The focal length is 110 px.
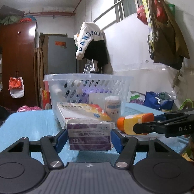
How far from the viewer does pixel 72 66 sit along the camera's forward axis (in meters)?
2.746

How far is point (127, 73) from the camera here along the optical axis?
4.005 ft

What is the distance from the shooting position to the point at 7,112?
97.5 cm

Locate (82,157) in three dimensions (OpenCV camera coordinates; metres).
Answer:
(-0.022, 0.096, 0.158)

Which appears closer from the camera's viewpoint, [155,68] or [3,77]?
[155,68]

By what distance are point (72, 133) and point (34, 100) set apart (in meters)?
2.370

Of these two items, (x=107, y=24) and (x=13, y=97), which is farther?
(x=13, y=97)

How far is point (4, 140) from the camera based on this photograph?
6.31 inches

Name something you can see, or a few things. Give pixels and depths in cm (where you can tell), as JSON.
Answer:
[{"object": "white gauze roll", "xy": [113, 106], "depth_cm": 28.1}, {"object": "blue table", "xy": [28, 127], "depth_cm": 24.2}, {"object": "wardrobe", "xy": [18, 60], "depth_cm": 183.1}, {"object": "clear plastic basket", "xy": [88, 88]}]

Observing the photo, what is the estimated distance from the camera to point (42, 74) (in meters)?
2.428

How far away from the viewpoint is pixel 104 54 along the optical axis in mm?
1486

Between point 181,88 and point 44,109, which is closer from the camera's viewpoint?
point 181,88

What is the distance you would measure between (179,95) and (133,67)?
1.912ft

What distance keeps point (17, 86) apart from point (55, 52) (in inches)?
48.30

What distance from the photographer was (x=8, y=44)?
1630 mm

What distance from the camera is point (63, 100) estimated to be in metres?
0.275

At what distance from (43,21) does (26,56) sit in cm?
134.7

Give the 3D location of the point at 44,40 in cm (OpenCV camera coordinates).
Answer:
(-134.6, -153.4, 242.5)
